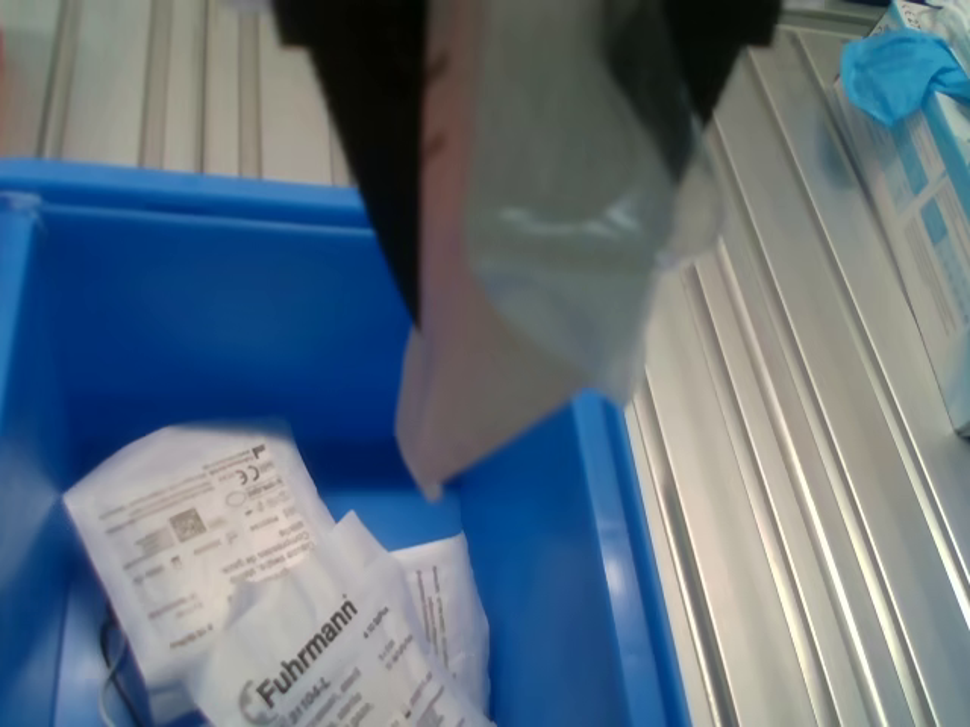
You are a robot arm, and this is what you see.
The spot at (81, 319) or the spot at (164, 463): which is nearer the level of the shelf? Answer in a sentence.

The spot at (164, 463) is lower.

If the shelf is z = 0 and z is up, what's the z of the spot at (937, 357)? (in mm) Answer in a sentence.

Its height is 0 mm.

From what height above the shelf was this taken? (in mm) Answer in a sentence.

The camera is at 310 mm.

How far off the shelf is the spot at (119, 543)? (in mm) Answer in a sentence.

Its height is 41 mm.

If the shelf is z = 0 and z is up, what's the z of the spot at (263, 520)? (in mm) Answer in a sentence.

It's 38 mm up.

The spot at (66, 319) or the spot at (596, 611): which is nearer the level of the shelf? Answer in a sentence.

It's the spot at (66, 319).

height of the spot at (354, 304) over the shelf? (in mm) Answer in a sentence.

Its height is 90 mm.

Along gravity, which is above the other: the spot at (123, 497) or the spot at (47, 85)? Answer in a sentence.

It's the spot at (123, 497).

